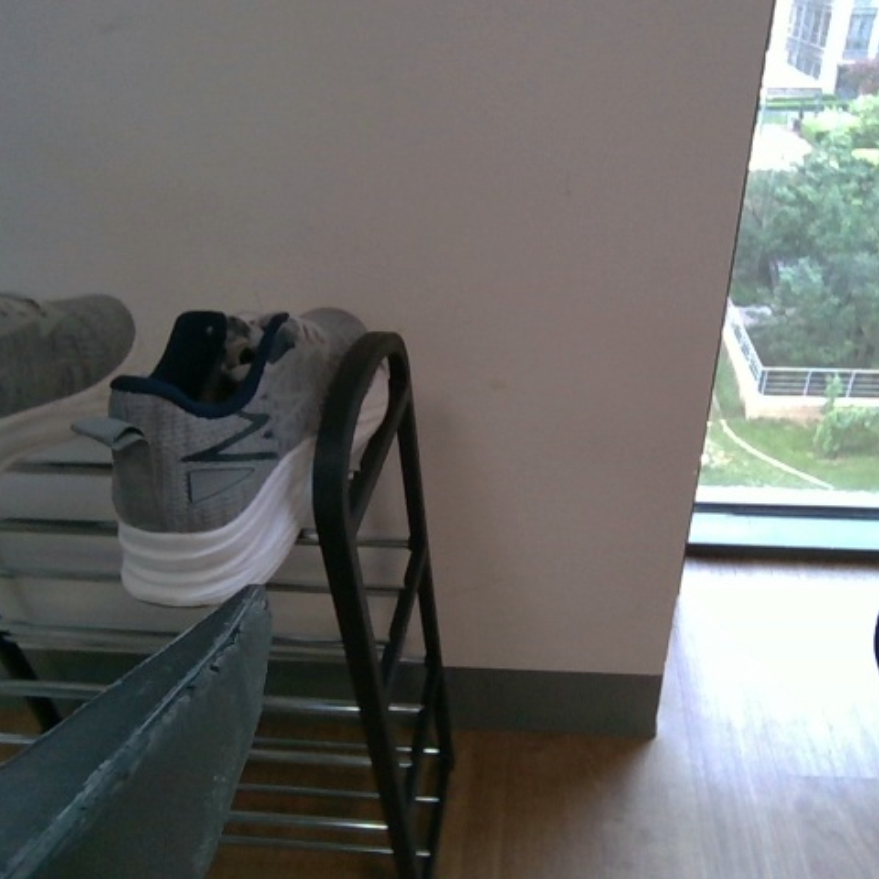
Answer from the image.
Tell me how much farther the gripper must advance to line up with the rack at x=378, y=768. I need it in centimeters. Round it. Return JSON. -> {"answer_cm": 24}
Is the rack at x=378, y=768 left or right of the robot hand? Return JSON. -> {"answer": "left"}
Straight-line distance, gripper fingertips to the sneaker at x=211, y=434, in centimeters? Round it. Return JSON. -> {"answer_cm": 29}
